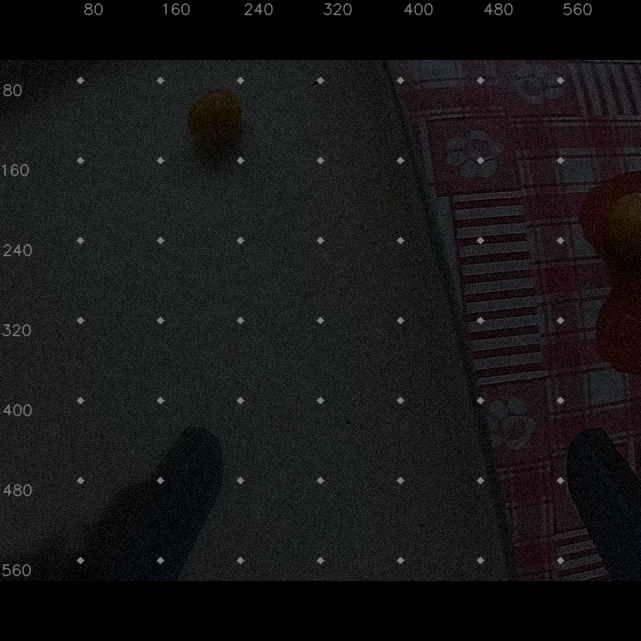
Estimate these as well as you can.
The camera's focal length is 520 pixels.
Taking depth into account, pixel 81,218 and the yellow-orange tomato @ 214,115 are 3 inches apart.
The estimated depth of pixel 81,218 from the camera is 8 inches.
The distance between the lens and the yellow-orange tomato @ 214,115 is 7 inches.
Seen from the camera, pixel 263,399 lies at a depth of 7 inches.
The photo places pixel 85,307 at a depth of 7 inches.
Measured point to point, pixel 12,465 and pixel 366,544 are 6 inches apart.
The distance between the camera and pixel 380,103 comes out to 7 inches.
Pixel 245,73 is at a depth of 7 inches.
